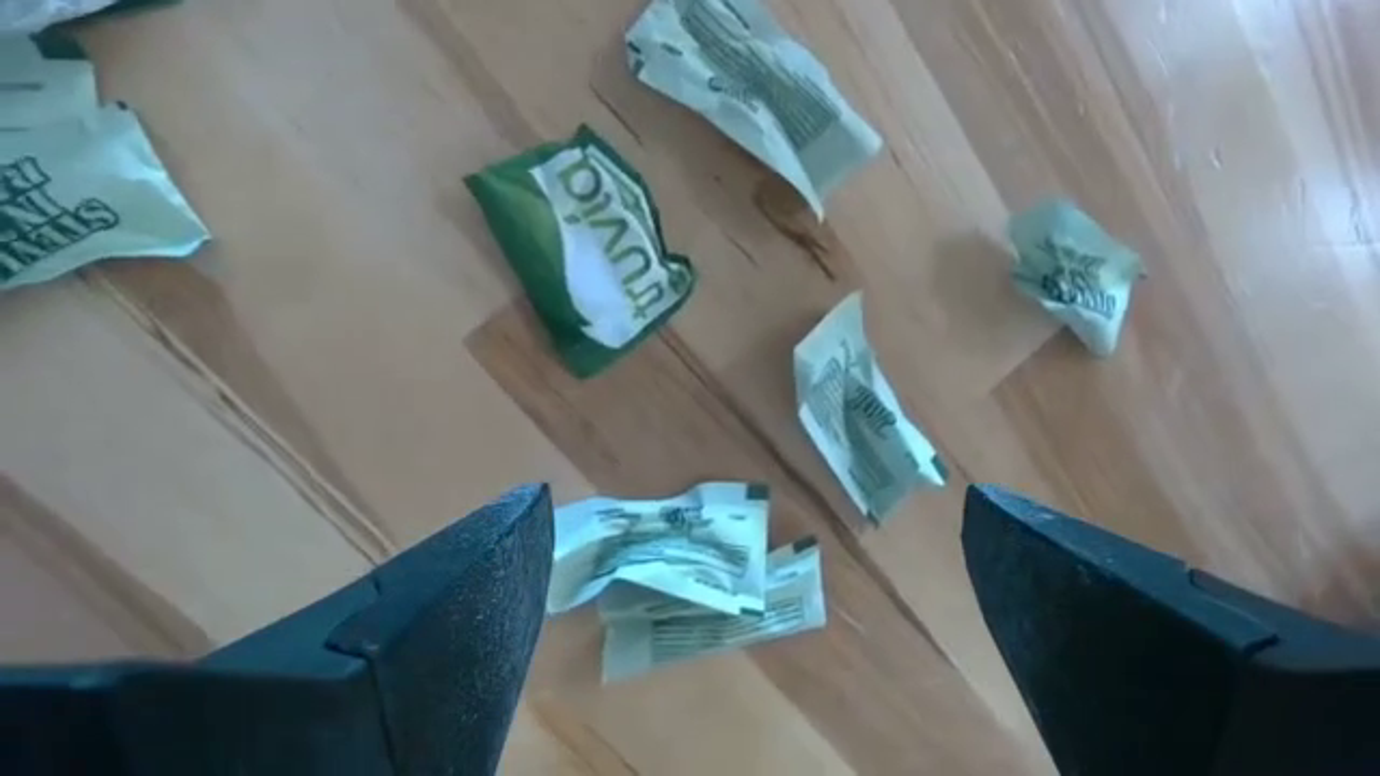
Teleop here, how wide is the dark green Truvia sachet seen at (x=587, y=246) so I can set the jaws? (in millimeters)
That'd be about 35 mm.
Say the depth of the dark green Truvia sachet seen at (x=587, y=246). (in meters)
0.159 m.
